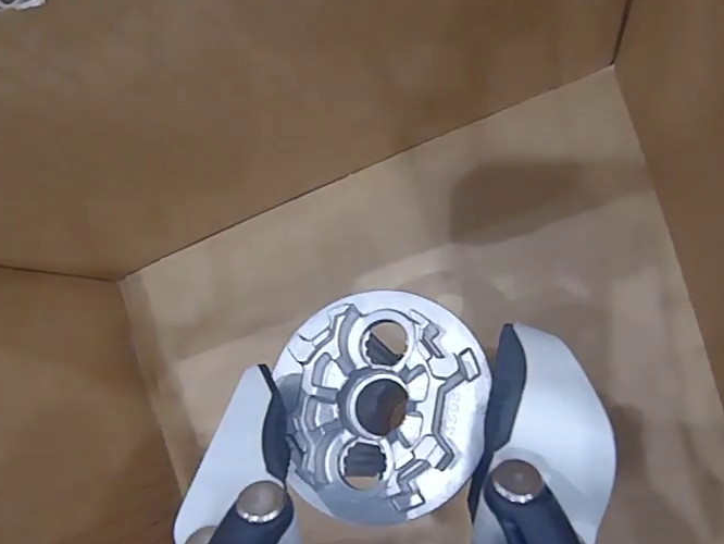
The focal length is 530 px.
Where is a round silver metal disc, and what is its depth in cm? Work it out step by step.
Pixel: (384, 379)
Endpoints: (369, 292), (404, 521)
Apparent size = sqrt((404 - 369)^2 + (521 - 292)^2) = 232 px
Actual size: about 5.2 cm
Distance = focal length * actual size / apparent size = 530 * 5.2 / 232 = 11.9 cm
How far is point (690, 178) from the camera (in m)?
0.141
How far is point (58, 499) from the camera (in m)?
0.183
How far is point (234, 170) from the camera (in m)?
0.167
